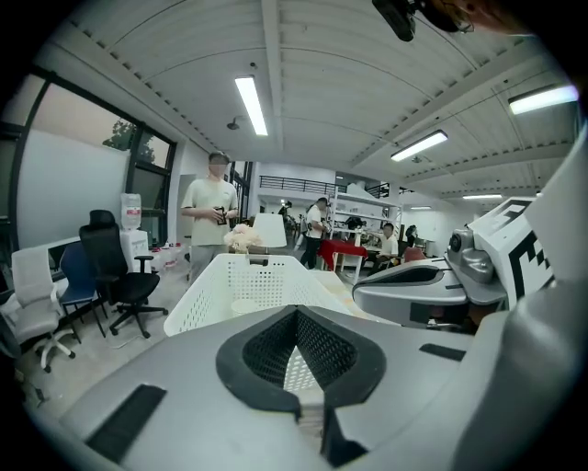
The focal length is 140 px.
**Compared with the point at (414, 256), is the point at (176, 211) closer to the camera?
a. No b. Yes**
b

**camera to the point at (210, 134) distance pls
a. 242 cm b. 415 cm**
a

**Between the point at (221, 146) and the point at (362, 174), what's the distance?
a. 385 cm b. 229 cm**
a

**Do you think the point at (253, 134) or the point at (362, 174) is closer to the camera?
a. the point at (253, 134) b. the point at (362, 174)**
a

